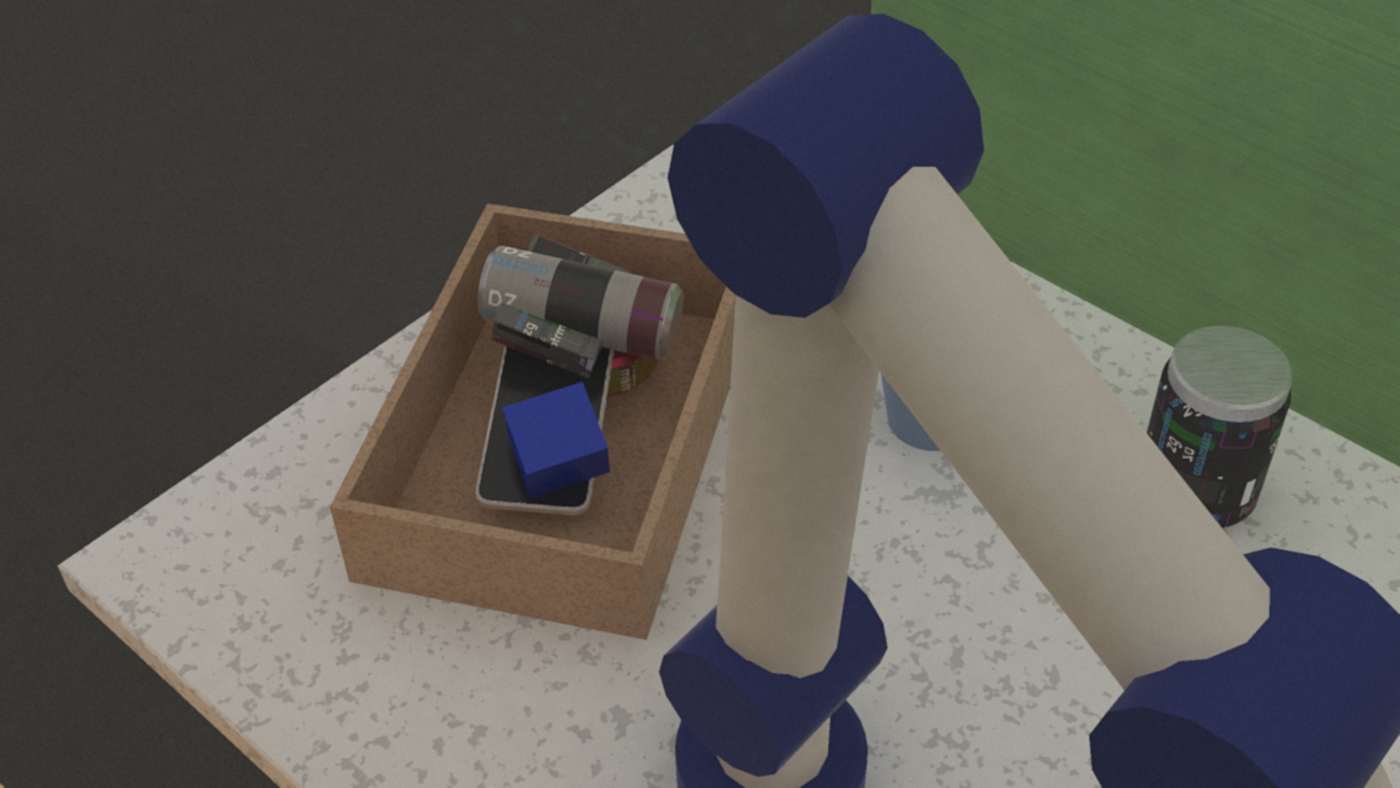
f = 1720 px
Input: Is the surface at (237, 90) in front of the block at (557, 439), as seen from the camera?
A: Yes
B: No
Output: B
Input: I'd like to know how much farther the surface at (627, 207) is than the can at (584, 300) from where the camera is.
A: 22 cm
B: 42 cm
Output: A
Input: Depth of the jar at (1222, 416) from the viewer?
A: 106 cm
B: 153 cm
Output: A
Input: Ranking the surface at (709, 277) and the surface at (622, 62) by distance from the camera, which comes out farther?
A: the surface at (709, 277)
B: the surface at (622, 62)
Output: B
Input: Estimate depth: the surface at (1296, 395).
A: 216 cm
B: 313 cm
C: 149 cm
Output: C
